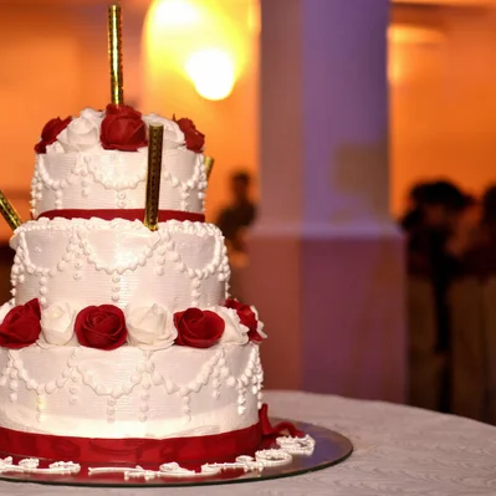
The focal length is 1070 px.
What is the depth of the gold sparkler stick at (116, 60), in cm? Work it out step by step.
Endpoints: (113, 4), (117, 105)
True span ~ 19.6 cm
Apparent span = sqrt((117 - 113)**2 + (105 - 4)**2) = 101 px
Depth = focal length * true span / apparent span = 1070 * 19.6 / 101 = 207.6 cm
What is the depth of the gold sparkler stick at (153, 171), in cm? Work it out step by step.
Endpoints: (156, 124), (151, 230)
True span ~ 18.9 cm
Apparent span = sqrt((156 - 151)**2 + (230 - 124)**2) = 106 px
Depth = focal length * true span / apparent span = 1070 * 18.9 / 106 = 190.8 cm
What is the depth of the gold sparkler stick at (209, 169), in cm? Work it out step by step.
Endpoints: (208, 156), (208, 179)
True span ~ 5.0 cm
Apparent span = 179 - 156 = 23 px
Depth = focal length * true span / apparent span = 1070 * 5.0 / 23 = 232.6 cm
